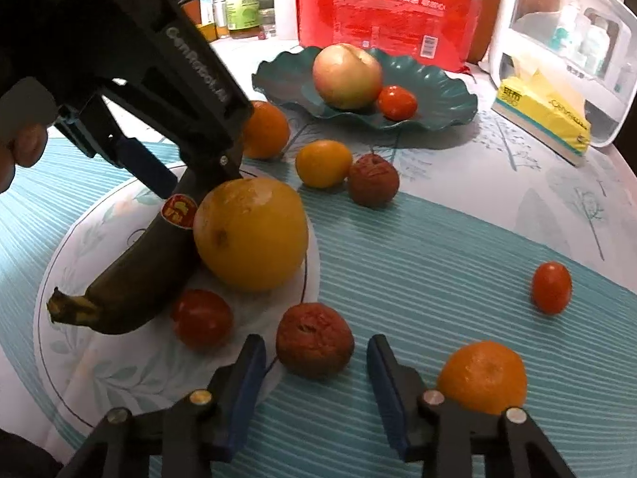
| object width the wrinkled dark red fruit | 31 mm. |
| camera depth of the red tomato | 114 mm. |
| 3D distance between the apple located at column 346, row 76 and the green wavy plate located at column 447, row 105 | 127 mm. |
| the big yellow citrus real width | 50 mm. |
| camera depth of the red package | 311 mm. |
